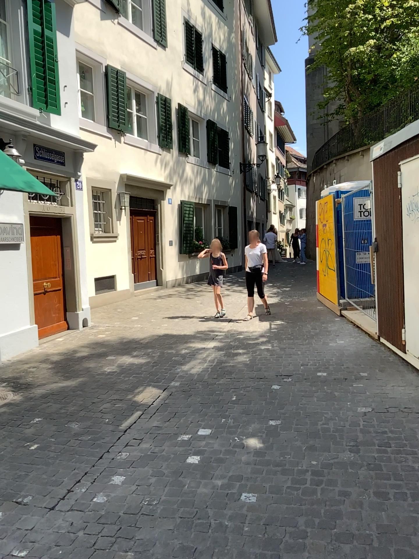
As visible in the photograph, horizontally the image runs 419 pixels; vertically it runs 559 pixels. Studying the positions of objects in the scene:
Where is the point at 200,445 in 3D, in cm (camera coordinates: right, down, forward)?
(-7, 124, 344)

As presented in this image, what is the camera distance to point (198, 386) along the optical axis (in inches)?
188

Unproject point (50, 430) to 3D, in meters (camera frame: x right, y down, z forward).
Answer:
(-1.32, 1.25, 3.83)

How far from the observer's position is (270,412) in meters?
3.97

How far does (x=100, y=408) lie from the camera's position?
4273 millimetres

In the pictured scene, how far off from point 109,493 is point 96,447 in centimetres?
67

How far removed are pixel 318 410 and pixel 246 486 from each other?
51.3 inches

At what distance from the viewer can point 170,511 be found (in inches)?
104

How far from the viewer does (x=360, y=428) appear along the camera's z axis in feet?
11.7

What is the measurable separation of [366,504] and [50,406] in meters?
2.94

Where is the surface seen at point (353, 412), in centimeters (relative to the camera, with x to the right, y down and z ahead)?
(119, 112, 387)

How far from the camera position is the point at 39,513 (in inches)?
107

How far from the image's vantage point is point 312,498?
2.69m

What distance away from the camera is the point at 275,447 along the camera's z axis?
3332mm

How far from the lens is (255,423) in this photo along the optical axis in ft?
12.4
